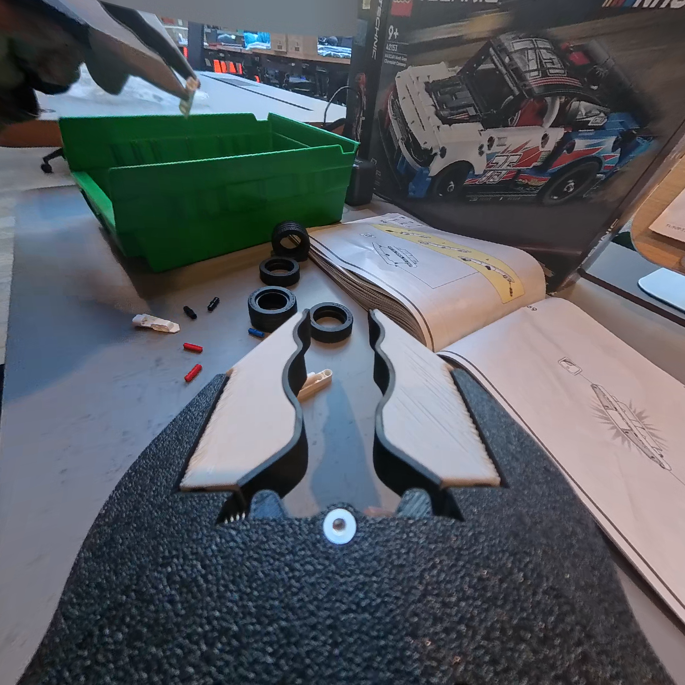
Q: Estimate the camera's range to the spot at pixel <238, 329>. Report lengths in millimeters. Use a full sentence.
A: Along the camera's viewing axis, the spot at pixel <238, 329> is 260 mm out.
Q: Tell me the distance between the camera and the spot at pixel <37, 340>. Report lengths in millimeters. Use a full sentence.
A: The picture puts the spot at pixel <37, 340> at a depth of 231 mm.
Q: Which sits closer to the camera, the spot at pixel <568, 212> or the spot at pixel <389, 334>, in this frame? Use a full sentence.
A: Between the spot at pixel <568, 212> and the spot at pixel <389, 334>, the lens is nearest to the spot at pixel <389, 334>.
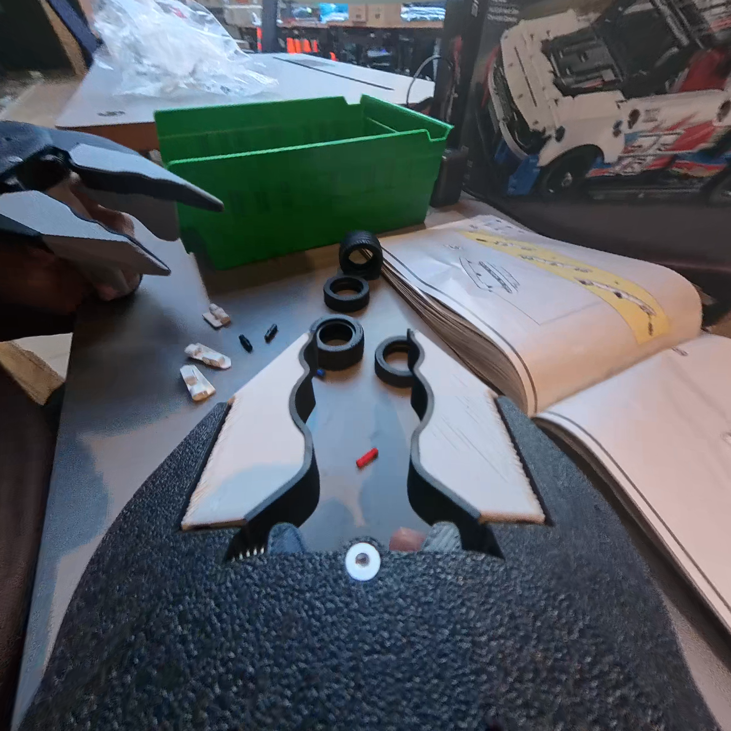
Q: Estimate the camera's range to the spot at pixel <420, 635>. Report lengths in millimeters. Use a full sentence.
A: Along the camera's viewing axis, the spot at pixel <420, 635> is 44 mm out.
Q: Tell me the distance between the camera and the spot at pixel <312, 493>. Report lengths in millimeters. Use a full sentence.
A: The picture puts the spot at pixel <312, 493> at a depth of 73 mm.
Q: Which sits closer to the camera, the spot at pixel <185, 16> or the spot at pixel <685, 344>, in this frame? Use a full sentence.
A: Between the spot at pixel <185, 16> and the spot at pixel <685, 344>, the lens is nearest to the spot at pixel <685, 344>.
